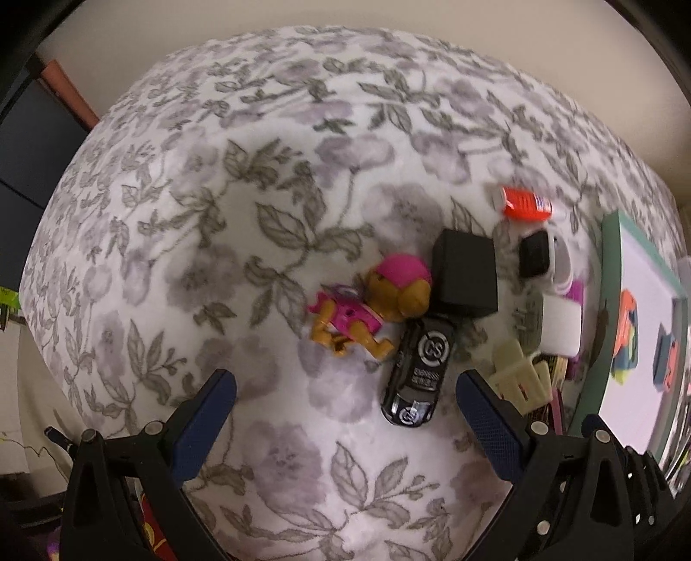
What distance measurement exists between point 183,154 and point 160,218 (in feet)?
0.249

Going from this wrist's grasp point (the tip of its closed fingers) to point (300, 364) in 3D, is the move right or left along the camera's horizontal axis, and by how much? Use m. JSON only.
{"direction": "left", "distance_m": 0.028}

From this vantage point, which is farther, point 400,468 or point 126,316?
point 126,316

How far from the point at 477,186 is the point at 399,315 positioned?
13.8 centimetres

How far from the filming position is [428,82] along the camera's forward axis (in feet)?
0.720

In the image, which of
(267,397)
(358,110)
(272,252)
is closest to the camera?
(267,397)

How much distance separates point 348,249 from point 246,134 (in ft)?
0.541

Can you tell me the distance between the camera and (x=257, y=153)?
0.208 m

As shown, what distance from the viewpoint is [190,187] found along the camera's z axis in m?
0.206

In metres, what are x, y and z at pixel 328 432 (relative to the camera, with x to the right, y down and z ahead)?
(-0.010, 0.089, 0.158)

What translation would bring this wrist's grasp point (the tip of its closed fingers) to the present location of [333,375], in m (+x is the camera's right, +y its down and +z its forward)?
(-0.007, 0.016, 0.035)

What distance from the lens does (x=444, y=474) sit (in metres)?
0.145

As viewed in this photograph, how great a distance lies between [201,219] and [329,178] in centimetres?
11.4

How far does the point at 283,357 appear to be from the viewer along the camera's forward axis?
0.170 m

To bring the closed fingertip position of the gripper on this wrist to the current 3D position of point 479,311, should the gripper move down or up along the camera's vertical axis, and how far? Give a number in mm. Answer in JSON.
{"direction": "up", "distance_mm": 25}

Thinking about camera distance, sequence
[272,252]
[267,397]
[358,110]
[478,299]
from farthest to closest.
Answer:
[358,110]
[272,252]
[267,397]
[478,299]

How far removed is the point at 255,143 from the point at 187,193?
8.0 centimetres

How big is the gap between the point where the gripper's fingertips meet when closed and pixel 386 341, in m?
0.026

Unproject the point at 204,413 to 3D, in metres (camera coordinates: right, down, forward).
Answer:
(-0.050, 0.042, 0.078)

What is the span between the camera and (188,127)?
0.232 meters

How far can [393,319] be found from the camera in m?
0.150

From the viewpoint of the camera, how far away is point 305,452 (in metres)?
0.155

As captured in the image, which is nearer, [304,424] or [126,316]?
[304,424]

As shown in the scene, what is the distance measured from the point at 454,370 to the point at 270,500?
0.163m

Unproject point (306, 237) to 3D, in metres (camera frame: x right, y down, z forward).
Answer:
(-0.027, -0.042, 0.187)

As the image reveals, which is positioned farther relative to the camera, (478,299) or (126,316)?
(126,316)

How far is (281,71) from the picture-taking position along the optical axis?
24.2 centimetres
